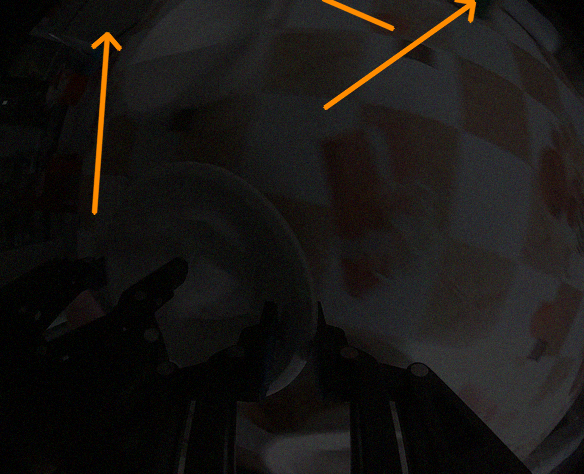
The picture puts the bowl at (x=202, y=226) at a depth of 131 mm.
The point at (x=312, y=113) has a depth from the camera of 121 mm.
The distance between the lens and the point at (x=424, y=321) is 112 mm.
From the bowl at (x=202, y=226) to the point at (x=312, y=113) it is 95 mm.
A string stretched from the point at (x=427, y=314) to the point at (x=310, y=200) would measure 97 mm.
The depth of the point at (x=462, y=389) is 104 mm.
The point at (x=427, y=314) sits 112 mm from the camera.
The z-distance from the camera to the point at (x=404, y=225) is 113 mm.
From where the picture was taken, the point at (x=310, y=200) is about 126 mm away.
